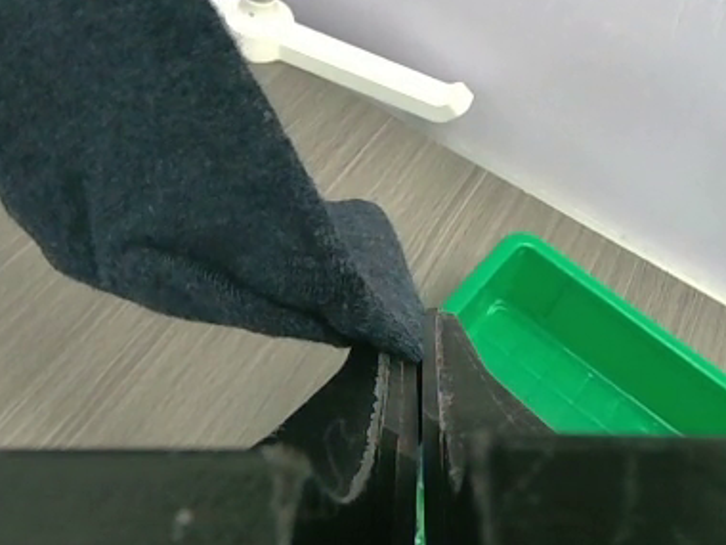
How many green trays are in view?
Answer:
There is one green tray in view.
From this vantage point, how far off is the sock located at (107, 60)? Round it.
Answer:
about 12 centimeters
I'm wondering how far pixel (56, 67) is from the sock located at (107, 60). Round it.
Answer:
about 1 centimeter
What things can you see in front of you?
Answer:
Dark cloth, green tray, white plastic piece, gripper fingers
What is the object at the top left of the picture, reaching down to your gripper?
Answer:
It is a piece of dark blue-grey fabric that looks like a sock.
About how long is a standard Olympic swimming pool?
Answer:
50 metres
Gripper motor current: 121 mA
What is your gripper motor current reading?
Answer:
121 mA
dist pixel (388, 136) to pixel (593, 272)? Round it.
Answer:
about 19 centimeters
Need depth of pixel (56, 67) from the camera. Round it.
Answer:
about 12 centimeters
